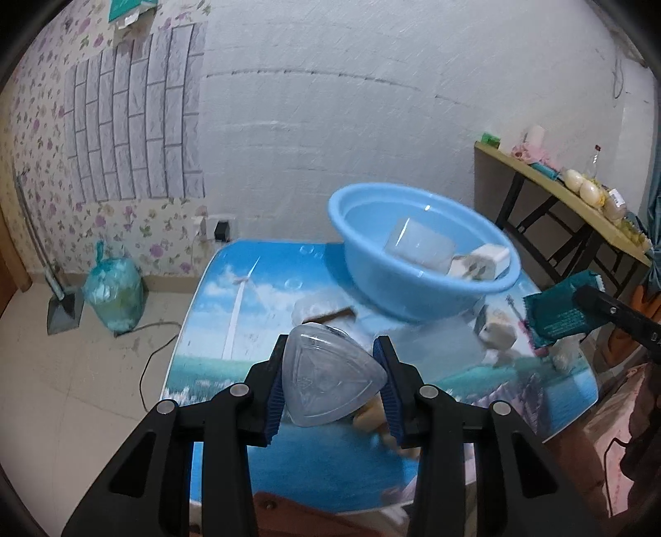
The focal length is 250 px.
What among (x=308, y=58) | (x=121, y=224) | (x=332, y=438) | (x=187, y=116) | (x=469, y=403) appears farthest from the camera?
(x=121, y=224)

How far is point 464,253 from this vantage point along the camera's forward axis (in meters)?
0.36

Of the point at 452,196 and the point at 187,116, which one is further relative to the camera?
the point at 452,196

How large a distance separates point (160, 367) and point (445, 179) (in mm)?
1214

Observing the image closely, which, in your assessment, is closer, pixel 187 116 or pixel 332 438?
pixel 332 438

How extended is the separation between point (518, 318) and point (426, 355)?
225 mm

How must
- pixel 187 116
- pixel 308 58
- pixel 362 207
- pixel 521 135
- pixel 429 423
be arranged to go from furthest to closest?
pixel 521 135 → pixel 187 116 → pixel 308 58 → pixel 362 207 → pixel 429 423

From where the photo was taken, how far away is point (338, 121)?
63.8cm

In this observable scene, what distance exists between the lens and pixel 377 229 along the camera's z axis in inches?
15.35

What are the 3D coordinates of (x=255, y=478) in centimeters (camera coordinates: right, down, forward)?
(-5.8, 15.3, 14.1)

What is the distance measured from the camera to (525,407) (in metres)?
0.20

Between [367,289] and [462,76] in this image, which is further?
[462,76]

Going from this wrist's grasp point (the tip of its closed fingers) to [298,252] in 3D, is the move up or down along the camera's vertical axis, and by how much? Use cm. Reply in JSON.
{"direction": "up", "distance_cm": 7.1}

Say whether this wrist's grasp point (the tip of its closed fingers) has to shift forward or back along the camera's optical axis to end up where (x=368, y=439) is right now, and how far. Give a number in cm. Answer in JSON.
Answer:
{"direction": "forward", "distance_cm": 4.7}

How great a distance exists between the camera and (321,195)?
79.4 cm

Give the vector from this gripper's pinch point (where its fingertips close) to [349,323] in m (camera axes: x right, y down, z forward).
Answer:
(0.017, 0.011, 0.110)

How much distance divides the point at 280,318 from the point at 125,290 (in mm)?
878

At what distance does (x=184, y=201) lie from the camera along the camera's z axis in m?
0.73

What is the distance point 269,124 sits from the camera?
24.45 inches

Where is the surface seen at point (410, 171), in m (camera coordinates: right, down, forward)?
(0.258, -0.346, 0.762)

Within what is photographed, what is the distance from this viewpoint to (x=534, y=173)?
1.522ft

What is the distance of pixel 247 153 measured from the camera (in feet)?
2.20

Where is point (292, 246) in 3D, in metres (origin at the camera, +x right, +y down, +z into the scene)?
(-0.061, -0.046, 0.386)

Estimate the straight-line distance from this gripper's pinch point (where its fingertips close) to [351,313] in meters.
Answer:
0.12

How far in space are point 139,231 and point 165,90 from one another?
0.54m

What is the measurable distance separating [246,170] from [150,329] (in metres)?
0.72

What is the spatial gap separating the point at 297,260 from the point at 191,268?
76.5cm
